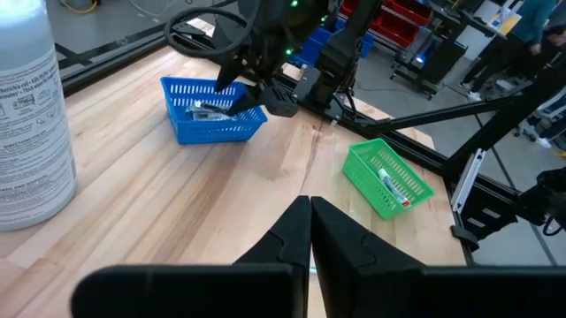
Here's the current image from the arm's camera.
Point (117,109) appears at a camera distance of 450 millimeters.
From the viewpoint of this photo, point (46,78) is 221 millimeters away.
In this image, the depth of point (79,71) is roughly 449 millimeters.
